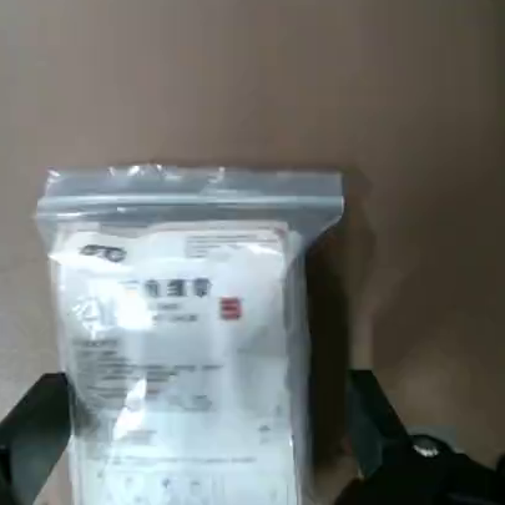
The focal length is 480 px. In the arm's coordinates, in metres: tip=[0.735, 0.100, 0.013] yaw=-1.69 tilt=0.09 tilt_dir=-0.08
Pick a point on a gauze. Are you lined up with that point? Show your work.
Gauze: pixel (182, 337)
Going straight down, the gripper lands at: (212, 376)
Gap right in the image: about -0.005 m
Gap up in the image: about 0.020 m
Image right, in the arm's axes = (cos(yaw), sin(yaw)) = (cos(-1.69), sin(-1.69)) = (-0.119, -0.993)
Image up, in the arm's axes = (-sin(yaw), cos(yaw)) = (0.993, -0.119)
Move = gap right * image right + gap up * image up = -0.005 * (-0.119, -0.993) + 0.020 * (0.993, -0.119) = (0.020, 0.003) m
Goal = tip + move = (0.735, 0.100) + (0.020, 0.003) = (0.755, 0.103) m
Distance to move = sqrt(0.020^2 + 0.003^2) = 0.02022 m
Lined up (within 0.02 m)? 0.02022 >= 0.02, so no
